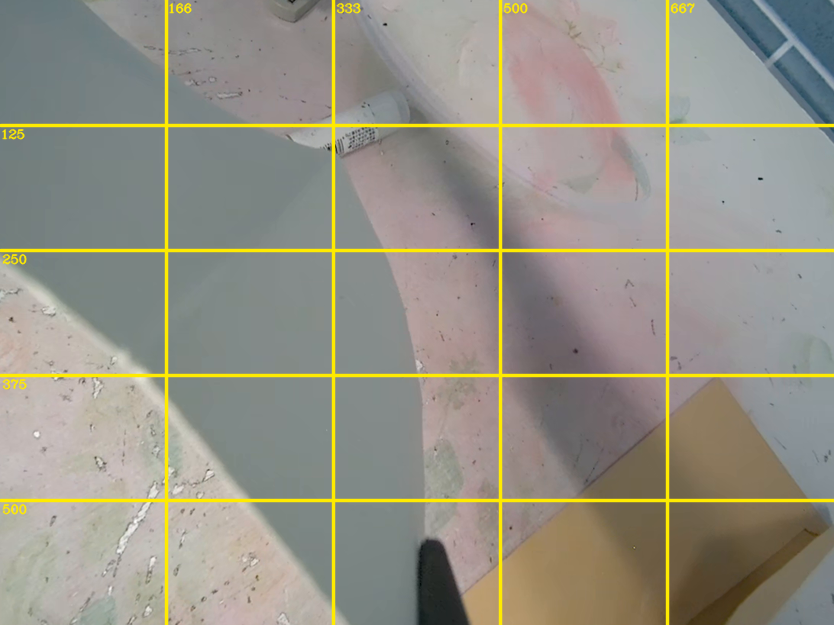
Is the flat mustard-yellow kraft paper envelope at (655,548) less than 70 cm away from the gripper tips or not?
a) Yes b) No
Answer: a
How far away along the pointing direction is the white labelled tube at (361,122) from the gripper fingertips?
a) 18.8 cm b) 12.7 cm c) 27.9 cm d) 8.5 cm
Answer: c
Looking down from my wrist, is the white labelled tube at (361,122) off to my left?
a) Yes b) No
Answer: a
